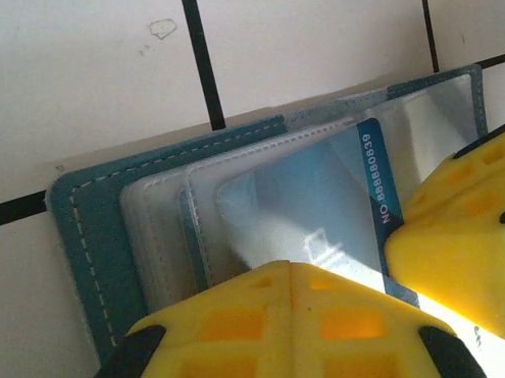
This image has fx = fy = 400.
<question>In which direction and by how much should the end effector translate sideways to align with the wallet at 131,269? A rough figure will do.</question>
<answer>3 cm left</answer>
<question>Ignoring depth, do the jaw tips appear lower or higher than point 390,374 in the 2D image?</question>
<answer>Higher</answer>
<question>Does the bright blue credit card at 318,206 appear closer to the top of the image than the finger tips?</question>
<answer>Yes</answer>
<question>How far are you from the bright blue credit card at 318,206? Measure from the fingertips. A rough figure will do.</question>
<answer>Approx. 2 cm</answer>
